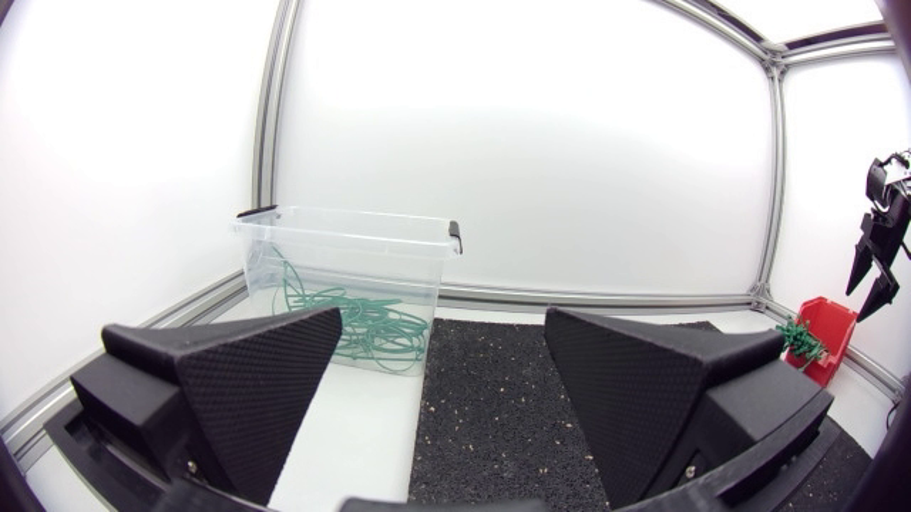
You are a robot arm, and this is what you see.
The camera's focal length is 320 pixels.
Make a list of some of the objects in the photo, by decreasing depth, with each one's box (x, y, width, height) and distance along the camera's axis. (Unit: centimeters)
- green cable: [272, 247, 156, 126], 35.8 cm
- clear plastic box: [233, 206, 228, 169], 33.7 cm
- black rubber mat: [409, 320, 461, 192], 28.3 cm

